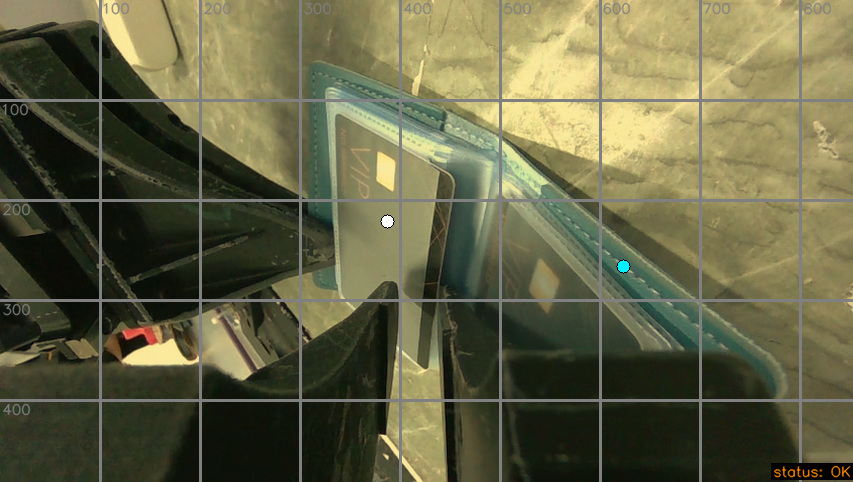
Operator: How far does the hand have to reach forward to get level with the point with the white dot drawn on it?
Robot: about 16 mm
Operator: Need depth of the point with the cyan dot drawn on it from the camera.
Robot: about 94 mm
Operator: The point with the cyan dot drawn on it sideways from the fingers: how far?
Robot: 47 mm to the right
